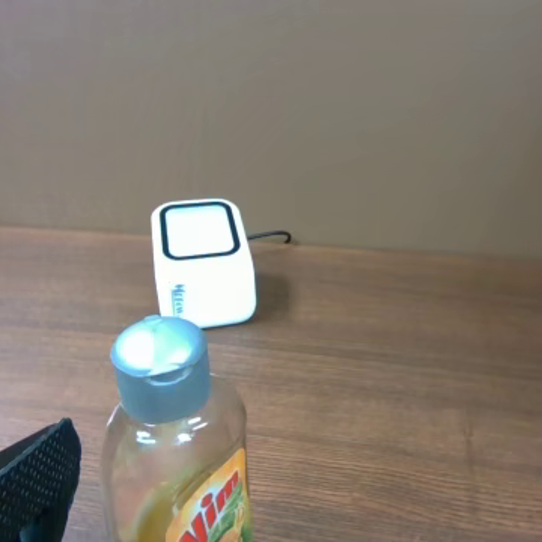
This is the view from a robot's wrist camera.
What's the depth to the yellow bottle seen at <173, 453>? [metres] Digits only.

0.162

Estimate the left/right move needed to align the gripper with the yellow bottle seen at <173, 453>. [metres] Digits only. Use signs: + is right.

-0.047

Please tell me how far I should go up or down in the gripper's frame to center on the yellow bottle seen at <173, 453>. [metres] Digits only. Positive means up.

-0.052

